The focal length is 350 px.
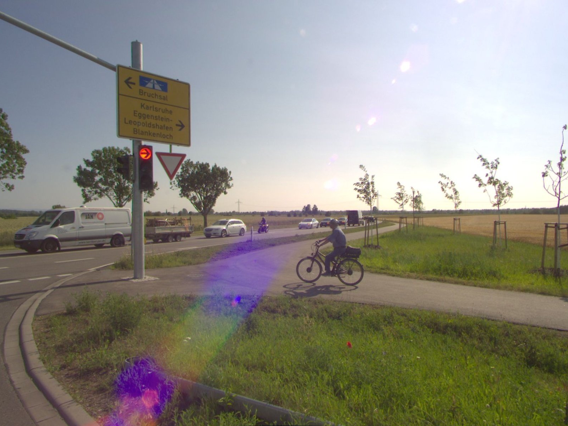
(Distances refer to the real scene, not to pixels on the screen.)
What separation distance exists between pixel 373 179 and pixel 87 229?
16.7m

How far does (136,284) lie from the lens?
8.50 m

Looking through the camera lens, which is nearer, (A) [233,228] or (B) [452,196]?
(A) [233,228]

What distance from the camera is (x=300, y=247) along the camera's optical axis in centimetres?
2113

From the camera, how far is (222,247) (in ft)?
62.5

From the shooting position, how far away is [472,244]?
25238mm

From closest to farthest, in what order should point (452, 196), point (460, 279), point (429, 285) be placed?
point (429, 285), point (460, 279), point (452, 196)

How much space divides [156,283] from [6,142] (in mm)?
30187

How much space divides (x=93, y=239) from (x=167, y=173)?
1193cm

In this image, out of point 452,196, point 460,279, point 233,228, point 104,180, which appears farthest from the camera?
point 104,180

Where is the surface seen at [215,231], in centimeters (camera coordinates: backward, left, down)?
(-2881, 567, 145)

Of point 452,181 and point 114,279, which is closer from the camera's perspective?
point 114,279

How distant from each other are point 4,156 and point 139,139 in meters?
29.4

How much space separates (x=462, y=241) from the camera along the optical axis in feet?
91.5

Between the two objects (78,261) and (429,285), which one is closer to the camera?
(429,285)

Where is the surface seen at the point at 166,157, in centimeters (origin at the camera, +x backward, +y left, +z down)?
(-964, 326, -147)

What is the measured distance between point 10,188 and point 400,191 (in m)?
34.1

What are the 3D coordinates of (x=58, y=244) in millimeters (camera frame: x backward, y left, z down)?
(-17865, 11644, 1576)

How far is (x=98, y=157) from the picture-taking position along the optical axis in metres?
36.2

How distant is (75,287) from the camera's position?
785cm

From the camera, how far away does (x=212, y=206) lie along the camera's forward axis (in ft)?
171

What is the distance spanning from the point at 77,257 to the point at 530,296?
619 inches

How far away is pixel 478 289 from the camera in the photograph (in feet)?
30.1
